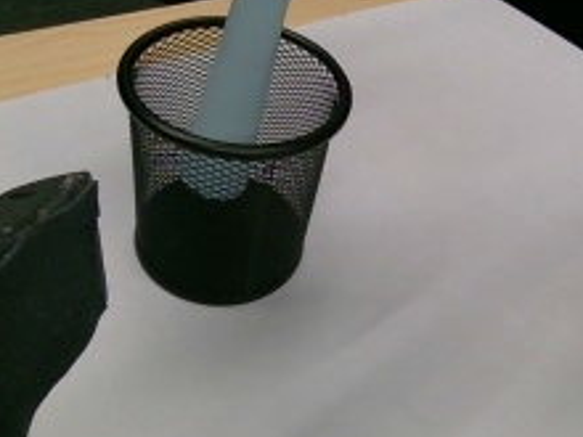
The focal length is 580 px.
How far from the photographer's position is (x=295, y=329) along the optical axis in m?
0.27

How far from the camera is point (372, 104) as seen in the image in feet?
1.30

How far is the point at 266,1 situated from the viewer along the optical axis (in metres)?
0.20

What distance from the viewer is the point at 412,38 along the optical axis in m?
0.47

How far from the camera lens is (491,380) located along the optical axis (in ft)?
0.86

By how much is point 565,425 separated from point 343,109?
174 millimetres

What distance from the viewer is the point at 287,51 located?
0.25 metres

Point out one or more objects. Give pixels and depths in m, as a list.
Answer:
- pale blue hairbrush [276, 1]: 0.197 m

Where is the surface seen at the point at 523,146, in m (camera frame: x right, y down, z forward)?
(0.163, -0.050, 0.390)

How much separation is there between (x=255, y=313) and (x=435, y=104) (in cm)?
22.3

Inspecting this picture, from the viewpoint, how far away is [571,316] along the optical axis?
0.965ft

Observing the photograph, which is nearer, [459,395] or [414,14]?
[459,395]

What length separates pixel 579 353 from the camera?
0.28m

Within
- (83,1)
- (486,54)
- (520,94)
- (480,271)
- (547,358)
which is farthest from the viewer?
(83,1)

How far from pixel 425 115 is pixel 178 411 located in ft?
0.85

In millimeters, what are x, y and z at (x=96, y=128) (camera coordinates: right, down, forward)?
(-111, -52, 339)

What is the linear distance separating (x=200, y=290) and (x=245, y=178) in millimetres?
74

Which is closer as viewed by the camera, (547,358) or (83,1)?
(547,358)
